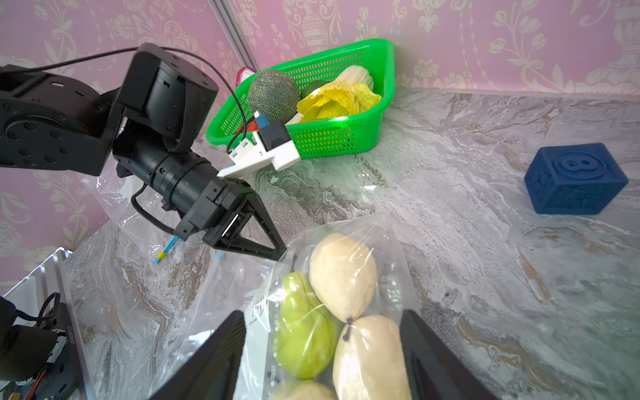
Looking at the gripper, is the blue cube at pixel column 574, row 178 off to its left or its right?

right

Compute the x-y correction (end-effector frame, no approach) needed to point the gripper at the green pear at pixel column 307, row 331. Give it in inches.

left 0.5; down 4.3

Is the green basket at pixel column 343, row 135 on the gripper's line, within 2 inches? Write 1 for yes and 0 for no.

1

